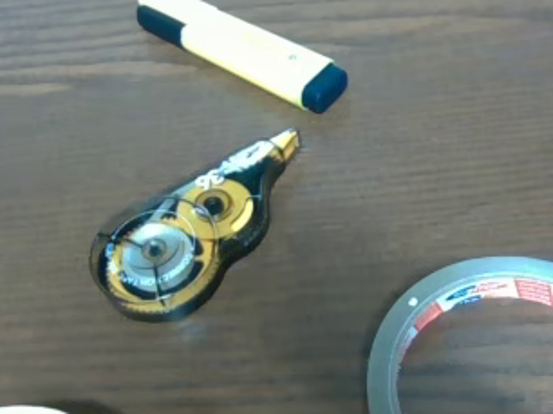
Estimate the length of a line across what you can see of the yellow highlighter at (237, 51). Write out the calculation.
Actual size ≈ 2.5 cm
Endpoints: (228, 72), (252, 23)
Apparent size = √((252 − 228)² + (72 − 23)²) = 55 px
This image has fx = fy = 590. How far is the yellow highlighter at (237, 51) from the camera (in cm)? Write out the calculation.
Depth = focal length × actual size ÷ apparent size = 590 × 2.5 ÷ 55 = 26.8 cm
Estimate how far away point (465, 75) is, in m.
0.263
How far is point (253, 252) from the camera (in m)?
0.225
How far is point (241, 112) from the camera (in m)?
0.263
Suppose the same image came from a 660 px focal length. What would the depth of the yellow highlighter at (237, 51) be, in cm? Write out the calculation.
Depth = focal length × actual size ÷ apparent size = 660 × 2.5 ÷ 55 = 30.0 cm
